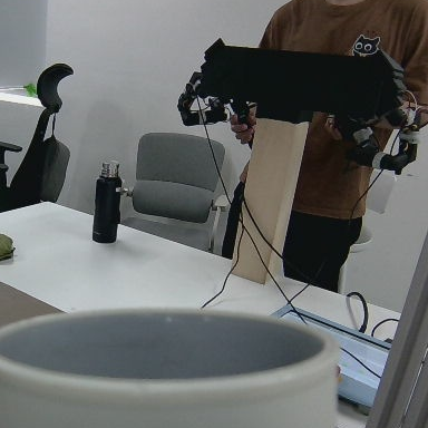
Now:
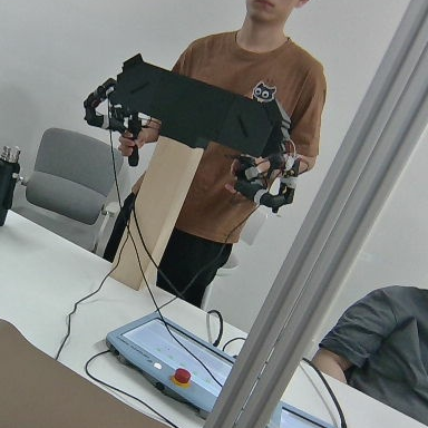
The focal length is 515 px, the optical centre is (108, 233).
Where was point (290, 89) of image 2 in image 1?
[395, 36]
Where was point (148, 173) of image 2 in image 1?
[253, 159]
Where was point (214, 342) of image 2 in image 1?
[360, 328]
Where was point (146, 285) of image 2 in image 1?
[272, 278]
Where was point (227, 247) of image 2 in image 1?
[355, 222]
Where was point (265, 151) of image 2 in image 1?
[380, 108]
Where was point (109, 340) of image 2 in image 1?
hidden
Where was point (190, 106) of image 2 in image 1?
[285, 81]
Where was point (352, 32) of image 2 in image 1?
out of view
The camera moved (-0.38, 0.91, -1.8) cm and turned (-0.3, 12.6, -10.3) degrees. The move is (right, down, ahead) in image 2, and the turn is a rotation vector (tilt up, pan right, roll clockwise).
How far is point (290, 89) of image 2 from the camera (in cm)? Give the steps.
In image 1: (395, 36)
Lens distortion: small
Without the rotation = (395, 36) rotated by (0.3, -12.6, 10.3) degrees = (289, 92)
Shift in y = 92 - 89 = 3 px, too small to triangulate
Depth ≈ 160.6 cm
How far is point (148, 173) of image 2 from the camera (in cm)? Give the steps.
In image 1: (253, 159)
Lens distortion: small
Without the rotation = (253, 159) rotated by (0.3, -12.6, 10.3) degrees = (147, 175)
Shift in y = 175 - 173 = 2 px, too small to triangulate
Depth ≈ 129.7 cm
